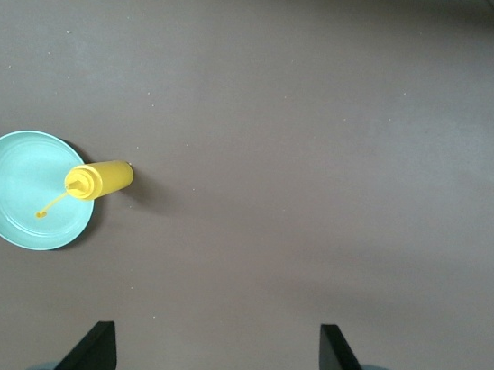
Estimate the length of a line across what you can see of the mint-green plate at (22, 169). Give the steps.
Real span ≈ 19.9 cm
Edges: (17, 132), (46, 249)
Span in the image = √((46 − 17)² + (249 − 132)²) = 121 px
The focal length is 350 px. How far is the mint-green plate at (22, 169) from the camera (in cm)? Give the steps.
Depth = focal length × real span / span in the image = 350 × 19.9 / 121 = 57.6 cm
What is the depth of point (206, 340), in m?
0.633
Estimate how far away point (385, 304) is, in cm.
61.9
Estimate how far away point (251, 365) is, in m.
0.640
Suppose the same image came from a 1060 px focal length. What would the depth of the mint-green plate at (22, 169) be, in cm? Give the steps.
Depth = focal length × real span / span in the image = 1060 × 19.9 / 121 = 174.3 cm
